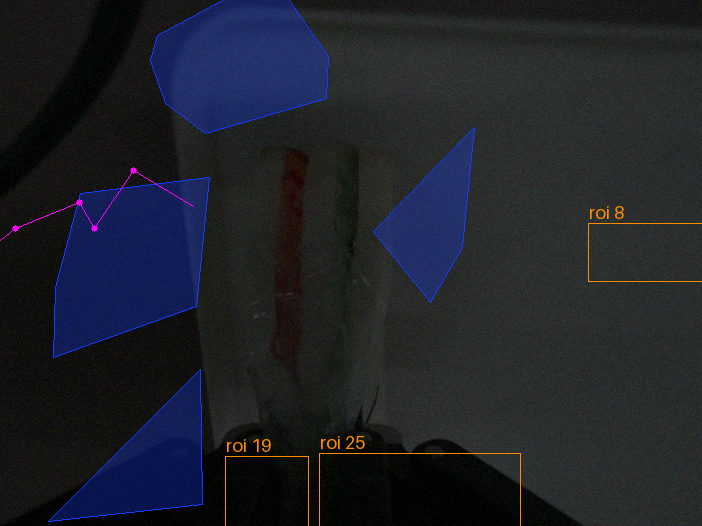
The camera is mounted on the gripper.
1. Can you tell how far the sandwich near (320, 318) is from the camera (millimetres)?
about 131 millimeters
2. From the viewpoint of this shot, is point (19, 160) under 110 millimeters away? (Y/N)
N
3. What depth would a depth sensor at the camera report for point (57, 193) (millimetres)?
about 198 millimeters
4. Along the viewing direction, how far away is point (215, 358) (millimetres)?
about 221 millimeters
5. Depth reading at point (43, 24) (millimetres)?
about 167 millimeters
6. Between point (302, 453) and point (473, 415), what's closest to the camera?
point (302, 453)
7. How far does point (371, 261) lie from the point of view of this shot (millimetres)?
about 142 millimeters
